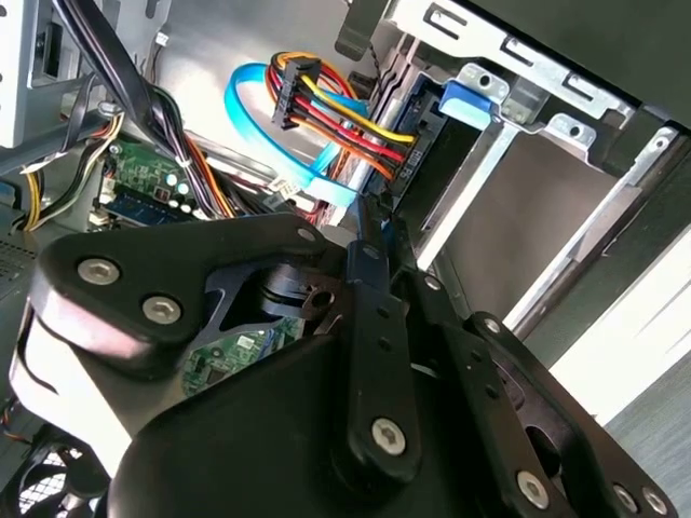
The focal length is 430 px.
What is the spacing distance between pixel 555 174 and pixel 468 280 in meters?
0.083

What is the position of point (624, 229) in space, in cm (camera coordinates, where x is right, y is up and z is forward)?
(9.5, 0.9, 14.3)

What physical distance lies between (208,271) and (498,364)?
0.242 feet

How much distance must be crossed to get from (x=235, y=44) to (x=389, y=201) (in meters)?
0.189

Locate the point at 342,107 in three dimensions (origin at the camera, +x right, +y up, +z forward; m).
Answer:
(0.000, 0.052, 0.148)

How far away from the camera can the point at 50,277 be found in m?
0.066

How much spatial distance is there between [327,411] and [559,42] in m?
0.116

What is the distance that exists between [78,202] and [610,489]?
367 millimetres

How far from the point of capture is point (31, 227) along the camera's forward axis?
31.7 cm

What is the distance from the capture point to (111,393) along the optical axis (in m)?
0.065

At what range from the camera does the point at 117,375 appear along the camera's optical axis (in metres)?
0.068

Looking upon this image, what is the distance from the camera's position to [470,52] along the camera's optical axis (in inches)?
4.87

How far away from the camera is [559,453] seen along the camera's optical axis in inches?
3.63

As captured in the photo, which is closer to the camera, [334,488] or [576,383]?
[334,488]

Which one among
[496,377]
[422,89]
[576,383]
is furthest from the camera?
[576,383]

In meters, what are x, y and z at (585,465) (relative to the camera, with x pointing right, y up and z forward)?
(0.048, -0.041, 0.084)

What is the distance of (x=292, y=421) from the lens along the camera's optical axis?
6.8 cm

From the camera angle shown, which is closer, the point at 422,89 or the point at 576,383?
the point at 422,89

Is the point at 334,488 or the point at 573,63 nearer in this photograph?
the point at 334,488

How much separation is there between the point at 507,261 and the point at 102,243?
0.662 ft

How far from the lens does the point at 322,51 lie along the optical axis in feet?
0.912

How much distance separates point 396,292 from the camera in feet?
0.414

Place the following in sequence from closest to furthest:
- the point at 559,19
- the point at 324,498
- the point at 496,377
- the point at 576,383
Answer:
the point at 324,498 < the point at 496,377 < the point at 559,19 < the point at 576,383
